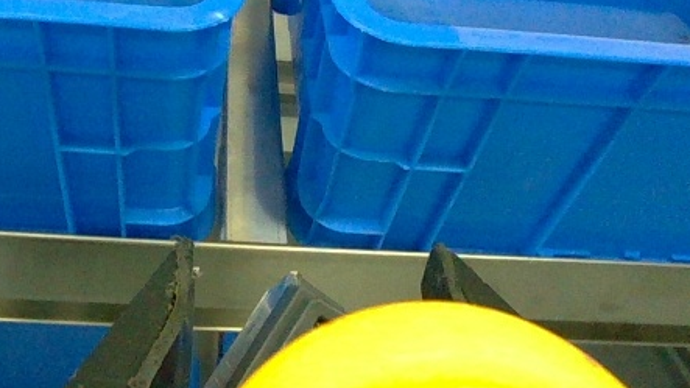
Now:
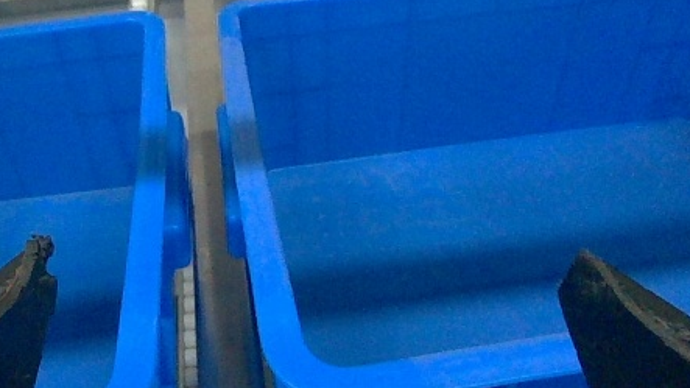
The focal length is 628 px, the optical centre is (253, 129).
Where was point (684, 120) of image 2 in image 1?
[675, 16]
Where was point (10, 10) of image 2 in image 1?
out of view
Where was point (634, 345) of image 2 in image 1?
on the gripper
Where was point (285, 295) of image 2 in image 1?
out of view
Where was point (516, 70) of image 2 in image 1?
out of view
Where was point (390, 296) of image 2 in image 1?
hidden
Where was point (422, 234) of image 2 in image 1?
hidden
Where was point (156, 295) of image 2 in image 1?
out of view
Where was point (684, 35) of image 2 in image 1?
out of view
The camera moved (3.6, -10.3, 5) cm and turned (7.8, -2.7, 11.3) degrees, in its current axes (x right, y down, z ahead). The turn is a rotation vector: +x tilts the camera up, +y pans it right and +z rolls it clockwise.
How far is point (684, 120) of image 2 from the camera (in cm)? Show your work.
Same point in image 1: (675, 16)
Lens distortion: small
Corrected for the turn = (675, 16) rotated by (-7.8, 2.7, -11.3) degrees = (686, 16)
Shift in y = 16 - 120 = -104 px
Pixels from centre = 16 - 129 = -113 px
Depth = (focal length · move down - pixels from centre · move ahead) / shift = (628 · (-10.3) - (-113) · 5) / (-104) = (-6468.4 - (-565)) / (-104) = -5903.4 / (-104) = 56.8 cm
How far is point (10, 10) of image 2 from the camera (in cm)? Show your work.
Same point in image 1: out of view, so can't triangulate
Depth ≈ 105.4 cm
